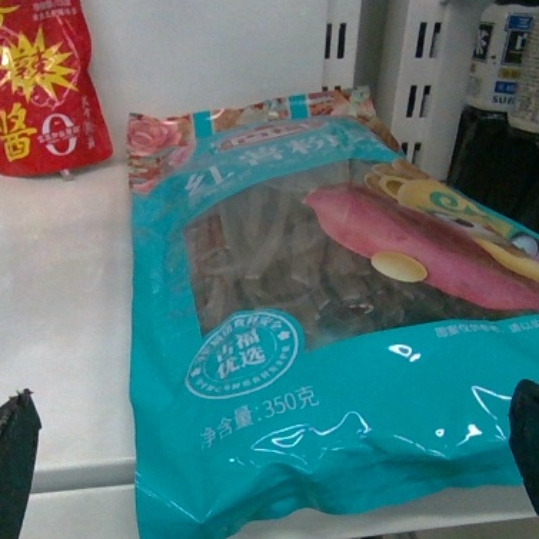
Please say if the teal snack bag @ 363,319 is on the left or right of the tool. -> right
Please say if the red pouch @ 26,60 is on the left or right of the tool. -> left
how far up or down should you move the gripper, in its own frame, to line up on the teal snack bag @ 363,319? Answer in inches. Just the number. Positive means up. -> -1.5
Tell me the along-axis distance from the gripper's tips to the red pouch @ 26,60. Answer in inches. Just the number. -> 14.7
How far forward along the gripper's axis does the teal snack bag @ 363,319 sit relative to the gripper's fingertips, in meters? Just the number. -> 0.092
